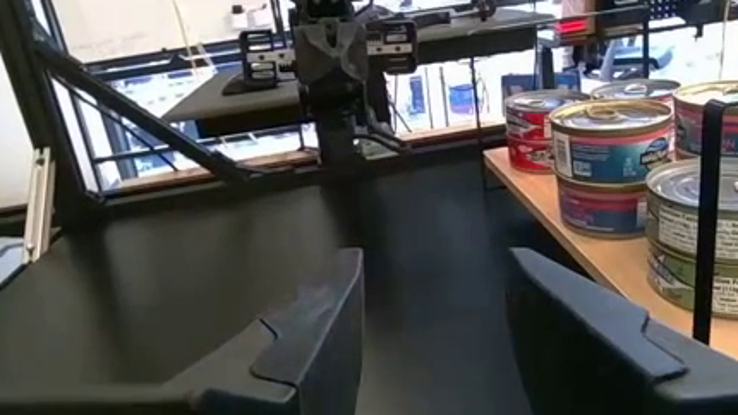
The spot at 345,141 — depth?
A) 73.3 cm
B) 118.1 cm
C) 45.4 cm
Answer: A)
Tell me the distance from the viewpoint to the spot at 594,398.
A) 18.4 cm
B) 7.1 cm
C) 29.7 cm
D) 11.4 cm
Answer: B)
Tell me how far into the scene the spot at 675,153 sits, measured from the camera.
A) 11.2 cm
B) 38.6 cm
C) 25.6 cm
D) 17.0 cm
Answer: B)
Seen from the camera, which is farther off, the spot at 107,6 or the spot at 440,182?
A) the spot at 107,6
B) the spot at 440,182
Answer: A)
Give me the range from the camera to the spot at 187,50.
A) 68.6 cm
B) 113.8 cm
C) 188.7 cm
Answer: C)
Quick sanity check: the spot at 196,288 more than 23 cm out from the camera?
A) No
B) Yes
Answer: B)
